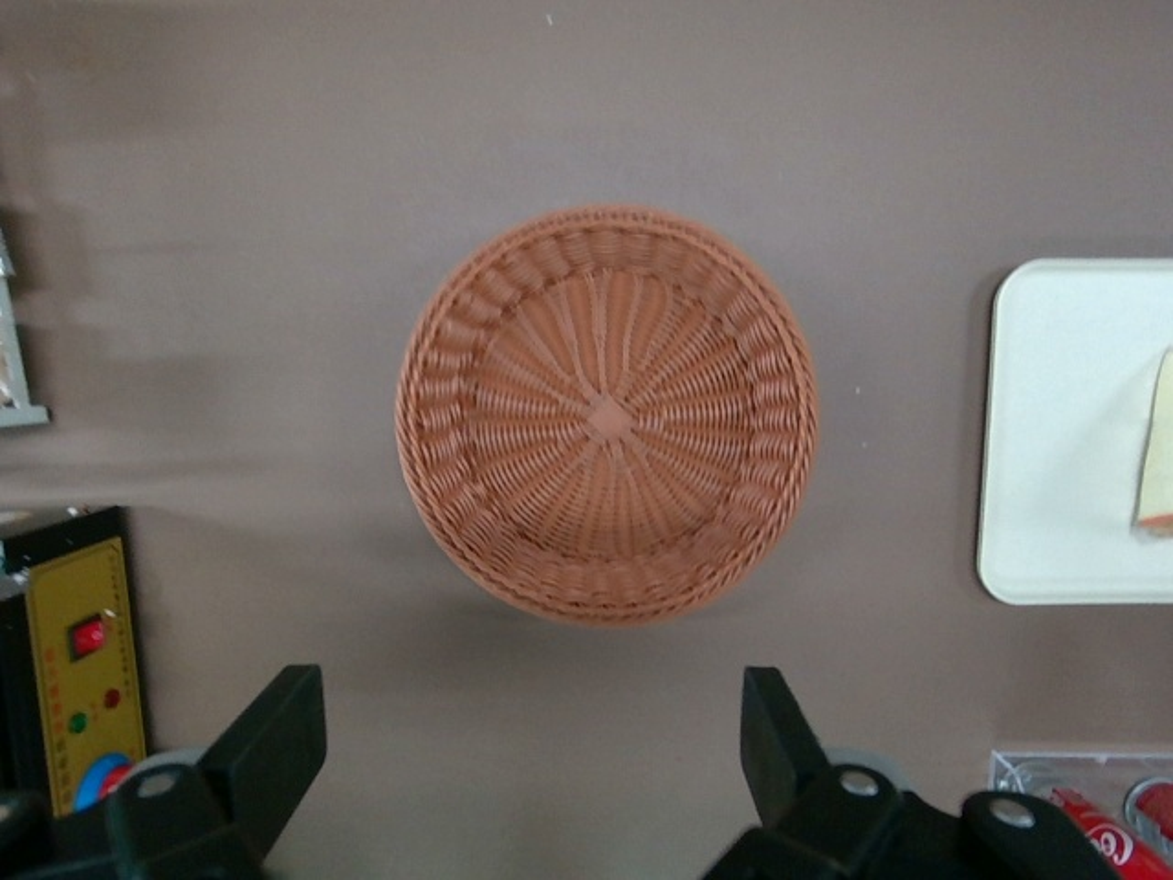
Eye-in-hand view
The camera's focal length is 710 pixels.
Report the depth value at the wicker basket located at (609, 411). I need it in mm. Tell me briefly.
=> The estimated depth of the wicker basket located at (609, 411) from the camera is 539mm.
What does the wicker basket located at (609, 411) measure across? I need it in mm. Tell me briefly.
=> Width-wise, the wicker basket located at (609, 411) comes in at 293mm.
